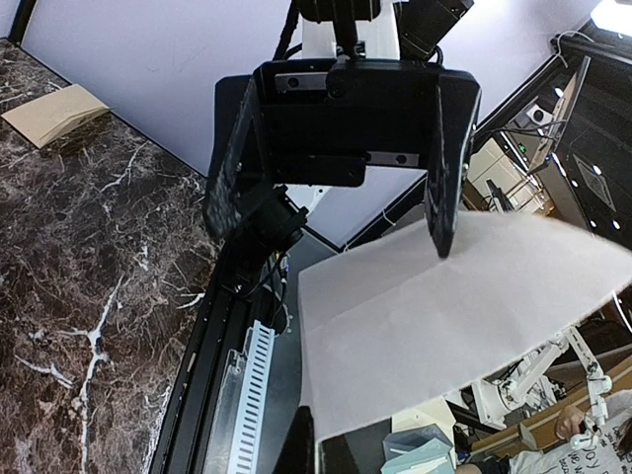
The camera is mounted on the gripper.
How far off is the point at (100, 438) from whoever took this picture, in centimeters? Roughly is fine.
about 26 cm
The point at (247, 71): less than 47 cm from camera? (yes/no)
no
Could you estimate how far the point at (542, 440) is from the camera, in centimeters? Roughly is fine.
about 138 cm
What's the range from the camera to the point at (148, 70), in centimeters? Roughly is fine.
about 59 cm
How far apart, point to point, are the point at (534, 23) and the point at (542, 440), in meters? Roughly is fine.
about 2.04 m
